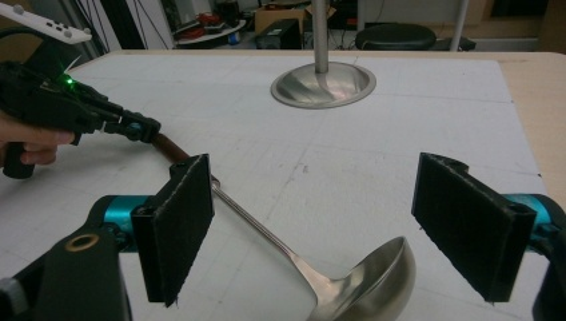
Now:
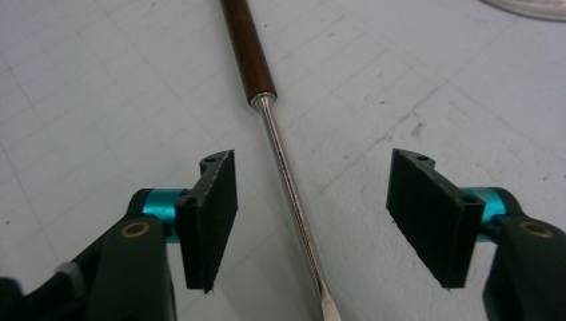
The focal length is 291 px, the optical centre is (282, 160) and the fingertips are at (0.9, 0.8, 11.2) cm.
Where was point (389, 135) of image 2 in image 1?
[291, 178]
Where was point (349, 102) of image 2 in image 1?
[262, 172]
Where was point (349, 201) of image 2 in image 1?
[285, 215]
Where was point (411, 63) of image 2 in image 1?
[287, 144]
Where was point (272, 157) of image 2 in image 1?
[231, 213]
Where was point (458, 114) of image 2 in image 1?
[322, 154]
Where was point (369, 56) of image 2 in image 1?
[263, 150]
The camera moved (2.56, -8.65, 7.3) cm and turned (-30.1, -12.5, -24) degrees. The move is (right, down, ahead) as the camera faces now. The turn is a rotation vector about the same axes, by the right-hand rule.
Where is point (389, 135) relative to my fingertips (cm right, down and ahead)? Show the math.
In image 1: (291, 178)
Lens distortion: small
Corrected for the turn = (291, 178) rotated by (30.1, 12.5, 24) degrees = (386, 35)
Shift in y = 35 - 135 = -100 px
Pixels from centre = 35 - 160 = -125 px
Depth = (focal length * move down - pixels from centre * move ahead) / shift = (291 * (-8.65) - (-125) * 7.3) / (-100) = (-2517.15 - (-912.5)) / (-100) = -1604.65 / (-100) = 16.0 cm
Right of the camera = (x - centre x) * depth / focal length = (389 - 282) * 16.0 / 291 = 5.9 cm
Down from the camera = (y - centre y) * depth / focal length = (135 - 160) * 16.0 / 291 = -1.4 cm
Offset = (right, down, depth) - fingertips = (5.9, -1.4, 16.0) - (0.9, 0.8, 11.2) = (5.0, -2.2, 4.8) cm
Between the fingers? no
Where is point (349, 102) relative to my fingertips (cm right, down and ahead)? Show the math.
In image 1: (262, 172)
Lens distortion: small
Corrected for the turn = (262, 172) rotated by (30.1, 12.5, 24) degrees = (359, 14)
Shift in y = 14 - 102 = -88 px
Pixels from centre = 14 - 160 = -146 px
Depth = (focal length * move down - pixels from centre * move ahead) / shift = (291 * (-8.65) - (-146) * 7.3) / (-88) = (-2517.15 - (-1065.8)) / (-88) = -1451.35 / (-88) = 16.5 cm
Right of the camera = (x - centre x) * depth / focal length = (349 - 282) * 16.5 / 291 = 3.8 cm
Down from the camera = (y - centre y) * depth / focal length = (102 - 160) * 16.5 / 291 = -3.3 cm
Offset = (right, down, depth) - fingertips = (3.8, -3.3, 16.5) - (0.9, 0.8, 11.2) = (2.9, -4.1, 5.3) cm
Between the fingers? no
